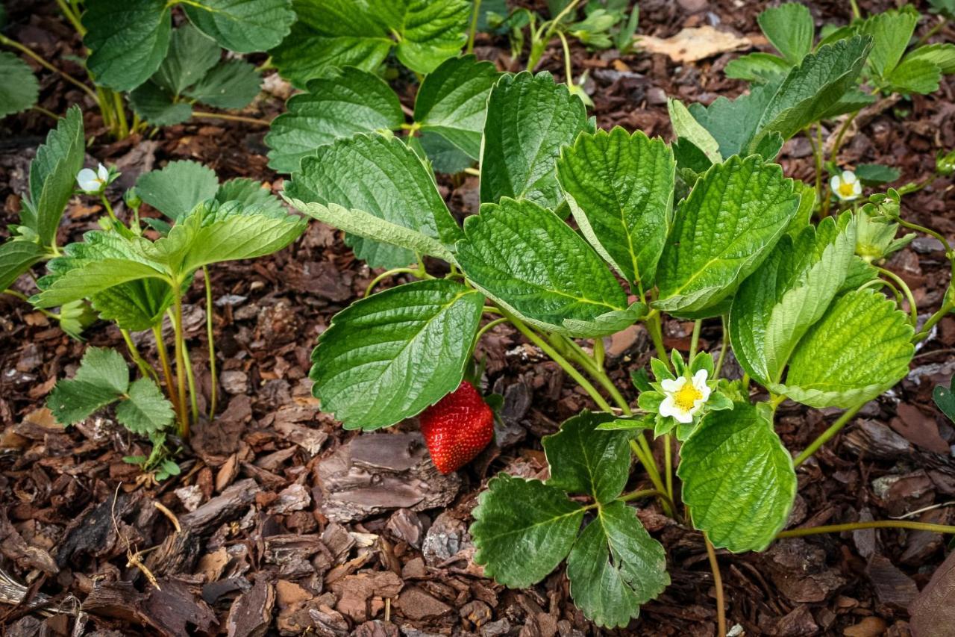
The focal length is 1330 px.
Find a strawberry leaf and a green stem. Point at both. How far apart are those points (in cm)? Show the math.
Strawberry leaf: at (542, 271), depth ≈ 47.0 cm
Green stem: at (212, 343), depth ≈ 61.0 cm
Gap across the image ≈ 14.7 cm
Depth gap = 61.0 - 47.0 = 14.0 cm
Straight-line distance = √(gap across the image² + depth gap²) = √(14.7² + 14.0²) = 20.3 cm
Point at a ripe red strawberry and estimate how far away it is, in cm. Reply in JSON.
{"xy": [456, 428], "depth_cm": 55.7}
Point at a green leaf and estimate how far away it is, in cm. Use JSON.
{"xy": [377, 197], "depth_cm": 52.2}
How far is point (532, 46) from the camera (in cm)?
79.5
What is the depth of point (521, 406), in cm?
60.6
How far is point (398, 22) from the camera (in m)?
0.64
